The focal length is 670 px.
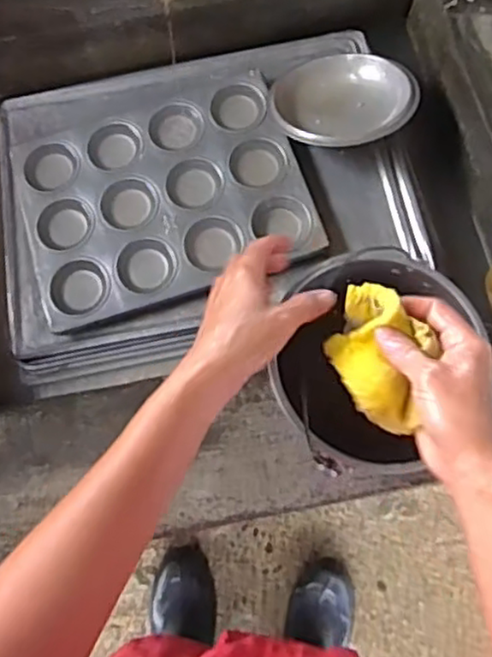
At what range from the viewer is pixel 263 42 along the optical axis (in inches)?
31.70

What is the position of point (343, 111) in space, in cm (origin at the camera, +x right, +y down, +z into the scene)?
(11.3, -25.0, 75.6)

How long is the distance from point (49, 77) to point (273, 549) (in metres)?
0.880

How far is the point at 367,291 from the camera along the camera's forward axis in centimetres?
47.0

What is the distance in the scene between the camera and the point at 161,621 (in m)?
1.185

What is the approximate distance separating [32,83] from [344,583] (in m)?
0.941

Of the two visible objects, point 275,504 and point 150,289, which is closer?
point 275,504

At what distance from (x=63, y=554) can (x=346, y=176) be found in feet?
1.762

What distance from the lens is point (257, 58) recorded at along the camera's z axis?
79.2 cm

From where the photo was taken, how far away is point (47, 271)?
733mm

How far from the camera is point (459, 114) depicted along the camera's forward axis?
2.428ft

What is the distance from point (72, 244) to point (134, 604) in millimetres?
753

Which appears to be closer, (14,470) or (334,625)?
(14,470)

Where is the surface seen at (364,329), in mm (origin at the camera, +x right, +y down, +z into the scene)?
(81, -1, 473)

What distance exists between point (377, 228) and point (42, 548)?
1.693 feet

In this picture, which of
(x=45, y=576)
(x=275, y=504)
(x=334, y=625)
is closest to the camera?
(x=45, y=576)

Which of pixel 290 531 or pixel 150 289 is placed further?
pixel 290 531

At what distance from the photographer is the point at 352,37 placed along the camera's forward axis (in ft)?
2.595

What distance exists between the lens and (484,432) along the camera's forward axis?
0.420 metres

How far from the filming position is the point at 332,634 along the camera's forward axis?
1.177m

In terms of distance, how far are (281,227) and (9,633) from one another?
1.616 feet

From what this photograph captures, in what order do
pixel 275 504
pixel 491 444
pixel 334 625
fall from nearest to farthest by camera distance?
pixel 491 444 → pixel 275 504 → pixel 334 625

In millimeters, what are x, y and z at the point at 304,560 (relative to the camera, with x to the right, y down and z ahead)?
(99, 399, 1247)
